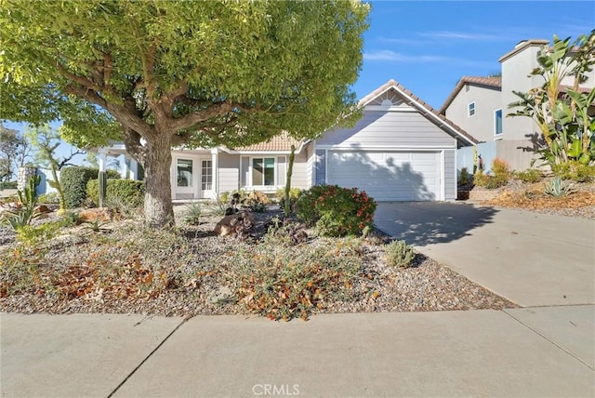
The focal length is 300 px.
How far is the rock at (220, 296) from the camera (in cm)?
368.0
